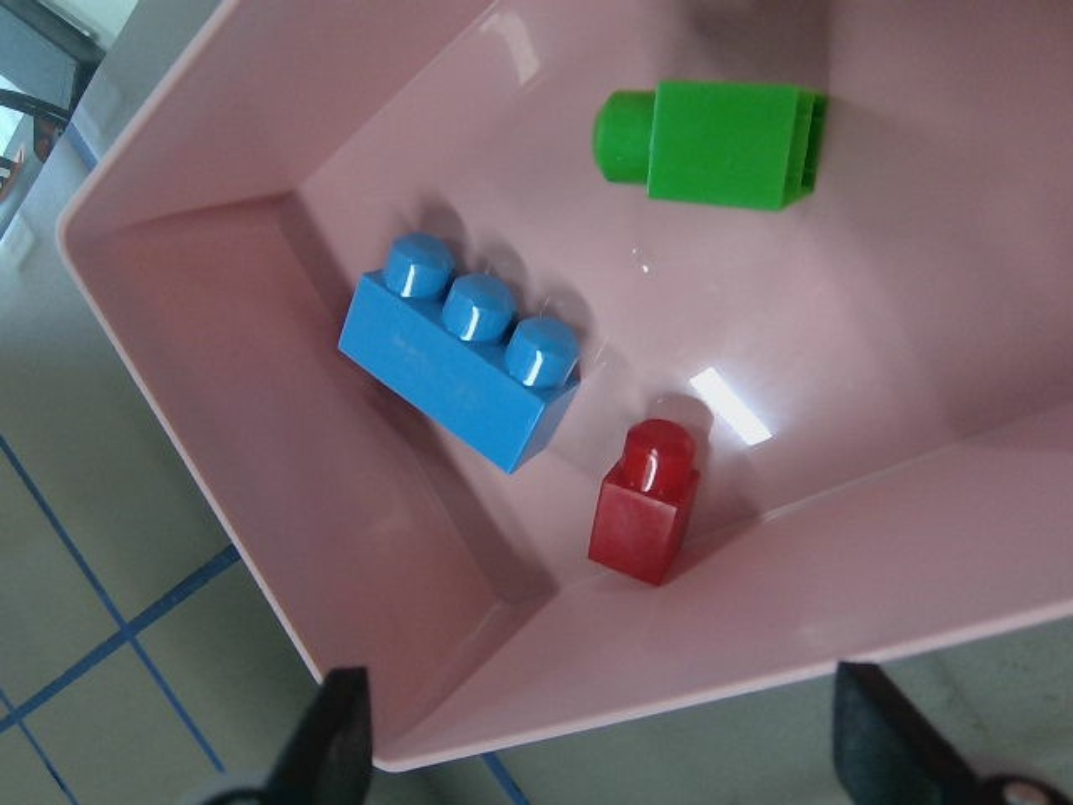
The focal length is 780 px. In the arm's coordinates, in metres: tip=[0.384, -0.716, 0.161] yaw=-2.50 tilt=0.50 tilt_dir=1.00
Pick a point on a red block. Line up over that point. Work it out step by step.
Red block: pixel (649, 490)
Spot straight below the gripper: (762, 445)
Error right in the picture ~ -0.035 m
Error up in the picture ~ -0.014 m
Picture right, in the arm's axes = (cos(yaw), sin(yaw)) = (cos(-2.50), sin(-2.50)) = (-0.801, -0.598)
Picture up, in the arm's axes = (-sin(yaw), cos(yaw)) = (0.598, -0.801)
Move = error right * picture right + error up * picture up = -0.035 * (-0.801, -0.598) + (-0.014) * (0.598, -0.801) = (0.020, 0.032) m
Goal = tip + move = (0.384, -0.716) + (0.020, 0.032) = (0.404, -0.684) m
Length of the move = sqrt(0.020**2 + 0.032**2) = 0.038 m
Already lined up (within 0.02 m)? 0.038 >= 0.02, so no
